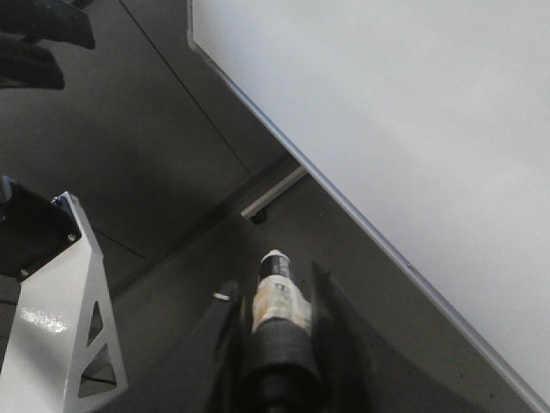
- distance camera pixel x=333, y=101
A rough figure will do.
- 0.48 m
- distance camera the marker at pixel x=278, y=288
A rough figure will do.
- 0.11 m
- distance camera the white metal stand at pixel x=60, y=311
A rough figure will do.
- 0.53 m
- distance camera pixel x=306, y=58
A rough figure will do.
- 0.50 m
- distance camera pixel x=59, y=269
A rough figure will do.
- 0.54 m
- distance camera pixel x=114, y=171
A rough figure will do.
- 1.03 m
